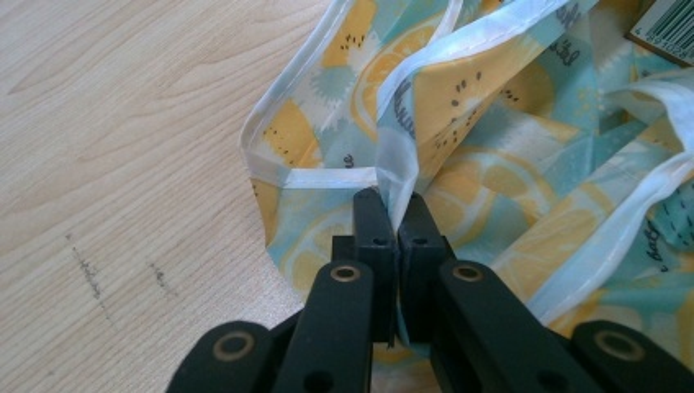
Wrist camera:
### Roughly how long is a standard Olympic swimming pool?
An Olympic swimming pool is 50 metres long.

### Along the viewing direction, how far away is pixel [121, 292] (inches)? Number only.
4.9

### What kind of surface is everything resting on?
It's resting on a light surface with a wood grain.

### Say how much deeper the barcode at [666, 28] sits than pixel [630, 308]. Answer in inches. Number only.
1.3

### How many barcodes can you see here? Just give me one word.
One

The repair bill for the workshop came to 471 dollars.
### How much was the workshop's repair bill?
The repair bill was 471 dollars.

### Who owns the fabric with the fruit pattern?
I can't tell from the photo who owns it.

